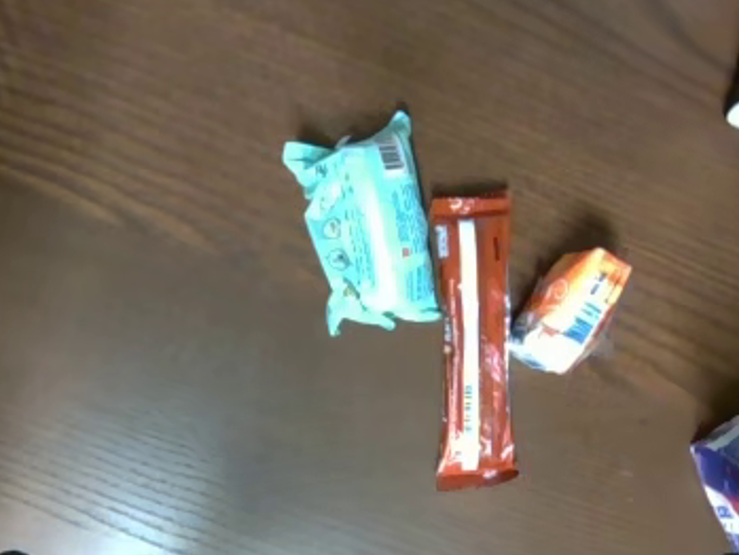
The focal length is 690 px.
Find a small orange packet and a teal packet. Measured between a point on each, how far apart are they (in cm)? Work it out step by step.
Small orange packet: pixel (574, 312), depth ≈ 39.0 cm
Teal packet: pixel (373, 234), depth ≈ 38.8 cm
Difference across the image ≈ 12.2 cm
Depth difference = 39.0 - 38.8 = 0.2 cm
Straight-line distance = √(difference across the image² + depth difference²) = √(12.2² + 0.2²) = 12.2 cm
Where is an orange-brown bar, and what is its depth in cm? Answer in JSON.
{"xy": [473, 337], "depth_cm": 41.5}
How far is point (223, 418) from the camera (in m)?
0.423
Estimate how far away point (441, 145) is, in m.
0.429
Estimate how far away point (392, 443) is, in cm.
43.5
